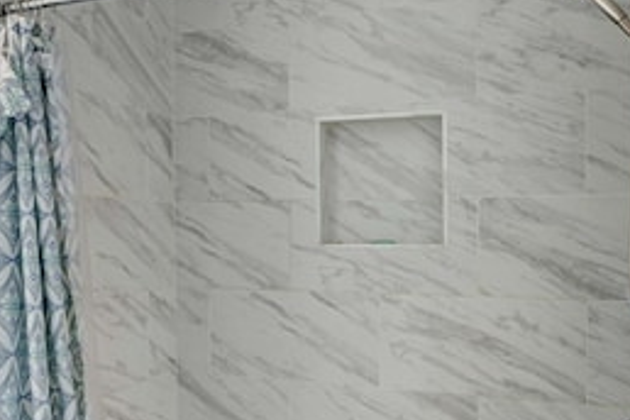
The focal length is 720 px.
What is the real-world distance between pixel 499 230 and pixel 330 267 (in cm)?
57

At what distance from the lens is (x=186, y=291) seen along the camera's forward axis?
8.66 ft

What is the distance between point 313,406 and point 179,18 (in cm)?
150

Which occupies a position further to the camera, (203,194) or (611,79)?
(203,194)

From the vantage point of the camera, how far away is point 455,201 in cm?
234

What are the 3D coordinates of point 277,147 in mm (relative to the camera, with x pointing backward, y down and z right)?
(-2543, -214, -141)

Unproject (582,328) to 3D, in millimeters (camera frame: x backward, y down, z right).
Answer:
(-2195, 361, 794)

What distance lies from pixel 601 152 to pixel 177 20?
1547 millimetres

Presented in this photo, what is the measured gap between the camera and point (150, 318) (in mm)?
2487

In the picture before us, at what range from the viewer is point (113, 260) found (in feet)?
7.59

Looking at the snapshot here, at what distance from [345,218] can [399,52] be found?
582mm

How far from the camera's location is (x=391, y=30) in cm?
243

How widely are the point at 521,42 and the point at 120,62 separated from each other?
4.23 feet

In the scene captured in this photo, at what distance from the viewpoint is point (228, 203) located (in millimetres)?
2599

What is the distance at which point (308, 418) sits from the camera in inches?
97.0

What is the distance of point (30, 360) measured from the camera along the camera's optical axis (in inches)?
65.6

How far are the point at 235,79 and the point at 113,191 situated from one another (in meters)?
0.62

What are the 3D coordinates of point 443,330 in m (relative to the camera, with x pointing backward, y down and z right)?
(-2.33, 0.40, 0.41)

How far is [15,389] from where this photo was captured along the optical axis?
1.65m
